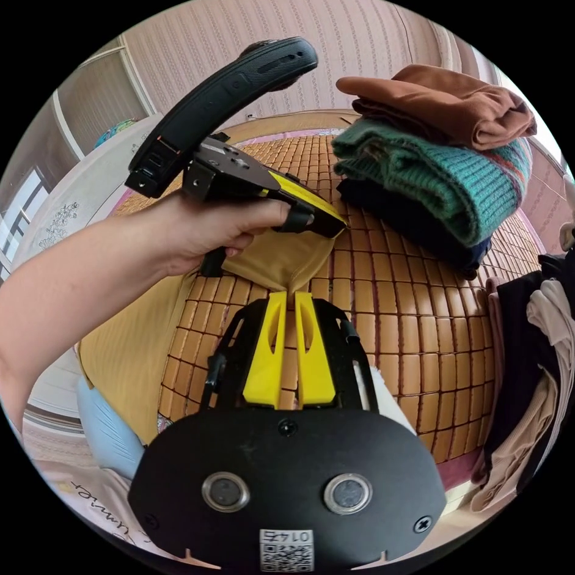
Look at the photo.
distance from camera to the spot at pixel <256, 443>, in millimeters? approximately 37 millimeters
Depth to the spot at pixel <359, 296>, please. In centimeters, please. approximately 19 centimeters
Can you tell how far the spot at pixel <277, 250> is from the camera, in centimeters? approximately 23 centimeters
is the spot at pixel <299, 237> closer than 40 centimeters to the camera yes
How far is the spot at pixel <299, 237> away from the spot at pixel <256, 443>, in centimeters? approximately 23 centimeters
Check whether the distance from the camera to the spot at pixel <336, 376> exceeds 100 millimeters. no
